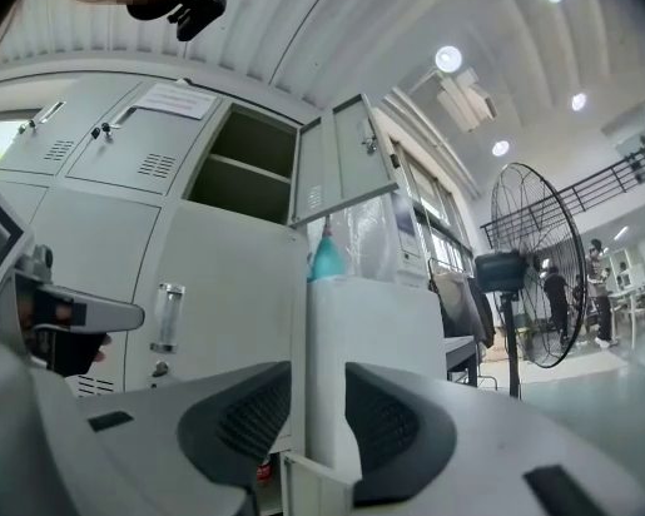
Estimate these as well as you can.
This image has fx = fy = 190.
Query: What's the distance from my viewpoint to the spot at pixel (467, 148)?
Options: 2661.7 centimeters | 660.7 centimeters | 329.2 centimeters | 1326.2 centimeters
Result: 329.2 centimeters
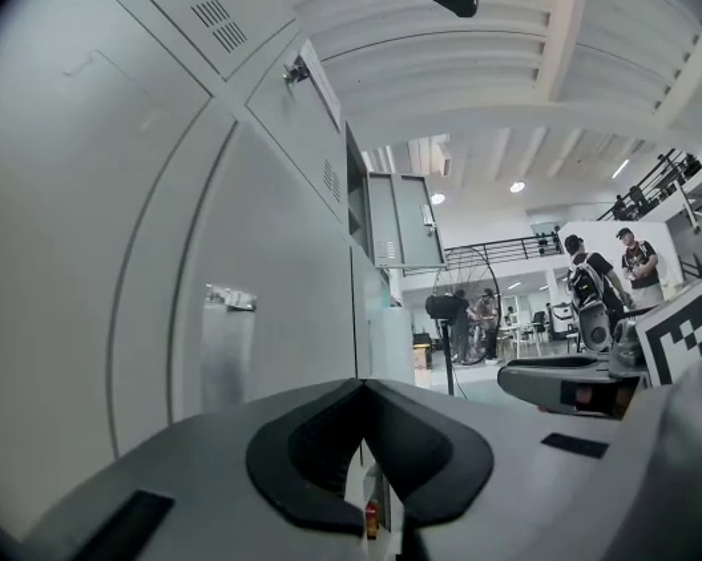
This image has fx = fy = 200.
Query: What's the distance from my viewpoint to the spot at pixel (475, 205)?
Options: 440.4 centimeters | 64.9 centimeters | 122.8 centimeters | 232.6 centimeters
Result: 440.4 centimeters
